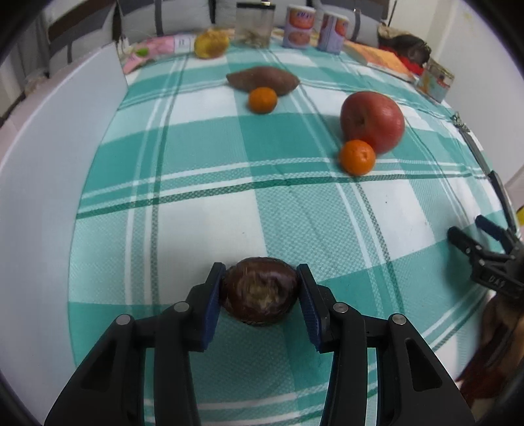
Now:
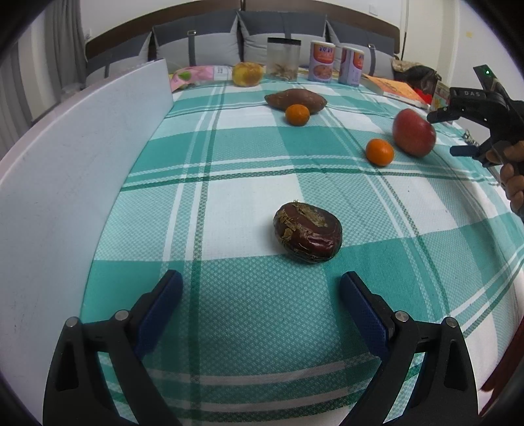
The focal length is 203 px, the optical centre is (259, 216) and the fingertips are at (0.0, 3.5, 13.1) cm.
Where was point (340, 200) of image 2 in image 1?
[303, 225]
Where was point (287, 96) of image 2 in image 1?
[252, 76]
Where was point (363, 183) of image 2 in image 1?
[333, 197]
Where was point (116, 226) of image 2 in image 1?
[79, 264]
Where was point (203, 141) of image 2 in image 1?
[154, 144]
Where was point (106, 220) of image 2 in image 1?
[69, 256]
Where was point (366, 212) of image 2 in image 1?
[332, 239]
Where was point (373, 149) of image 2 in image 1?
[349, 156]
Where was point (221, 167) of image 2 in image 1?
[172, 184]
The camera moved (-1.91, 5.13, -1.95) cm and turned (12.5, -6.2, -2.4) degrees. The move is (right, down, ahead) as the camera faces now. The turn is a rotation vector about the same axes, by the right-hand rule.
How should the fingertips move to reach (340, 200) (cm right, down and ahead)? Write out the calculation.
Match in image 1: (303, 225)
Lens distortion: small
Corrected for the turn = (303, 225) rotated by (-12.5, 6.2, 2.4) degrees = (327, 274)
Disparity in y = 274 − 200 = 74 px
Pixels from centre = 274 − 216 = 58 px
Depth = (focal length × move down − pixels from centre × move ahead) ÷ disparity = (203 × 5.13 − 58 × (-1.95)) ÷ 74 = (1041.39 − (-113.1)) ÷ 74 = 1154.49 ÷ 74 = 15.6 cm
Right of the camera ≈ 6.5 cm
Down from the camera ≈ -1.3 cm
From the fingertips = (right, down, depth) − fingertips = (6.5, -1.3, 15.6) − (0.0, 3.5, 13.1) = (6.5, -4.8, 2.5) cm
Is that point where the fingertips would close? no
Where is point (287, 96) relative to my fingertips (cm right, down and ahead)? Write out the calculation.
Match in image 1: (252, 76)
Lens distortion: too large to triangulate
Estimated depth ≈ 25.2 cm
Right of the camera ≈ 4.1 cm
Down from the camera ≈ -17.2 cm
From the fingertips = (right, down, depth) − fingertips = (4.1, -17.2, 25.2) − (0.0, 3.5, 13.1) = (4.1, -20.7, 12.1) cm
Is that point where the fingertips would close? no
